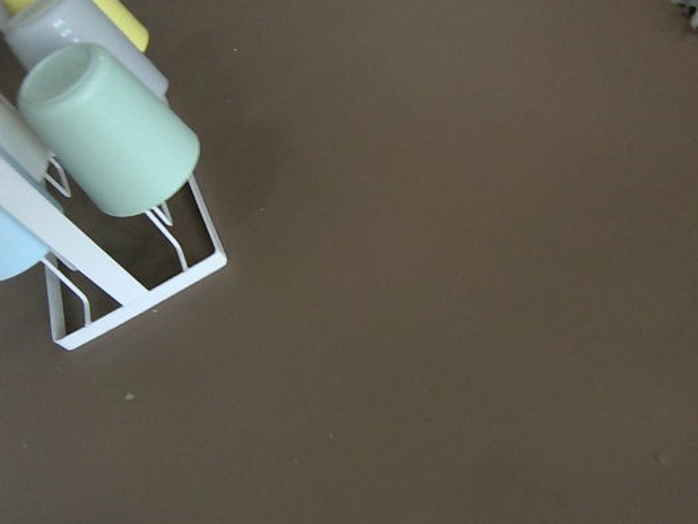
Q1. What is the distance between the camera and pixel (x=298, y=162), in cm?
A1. 47.3 centimeters

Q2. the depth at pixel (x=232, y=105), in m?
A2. 0.536 meters

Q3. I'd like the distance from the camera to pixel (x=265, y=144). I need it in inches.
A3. 19.5 inches

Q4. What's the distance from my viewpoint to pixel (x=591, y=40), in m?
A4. 0.447 meters

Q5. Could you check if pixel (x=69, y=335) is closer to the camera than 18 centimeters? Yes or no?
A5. No

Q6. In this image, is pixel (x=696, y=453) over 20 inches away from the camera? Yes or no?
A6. No

